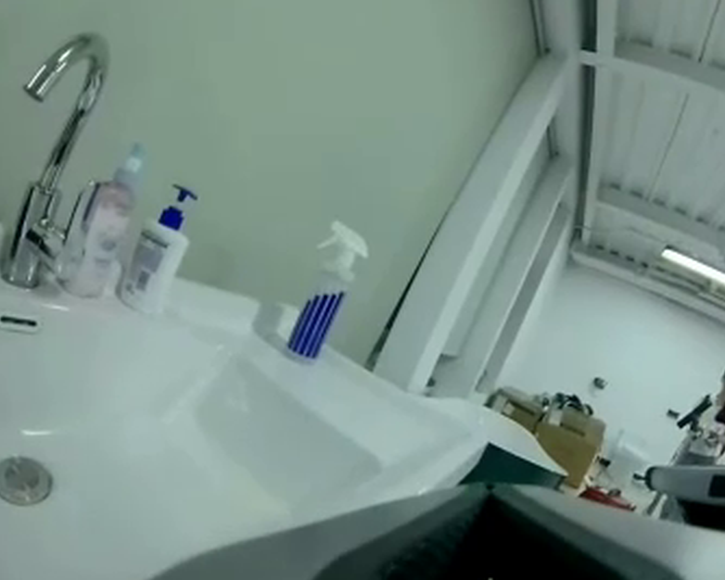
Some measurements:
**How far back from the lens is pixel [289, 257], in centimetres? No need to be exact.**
100 centimetres

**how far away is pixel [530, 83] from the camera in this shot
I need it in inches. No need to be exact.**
59 inches

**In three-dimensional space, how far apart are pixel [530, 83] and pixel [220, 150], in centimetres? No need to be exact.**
164 centimetres

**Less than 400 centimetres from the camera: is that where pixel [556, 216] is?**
yes

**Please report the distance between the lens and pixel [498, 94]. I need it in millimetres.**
1430 millimetres

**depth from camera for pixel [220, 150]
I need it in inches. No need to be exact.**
29 inches

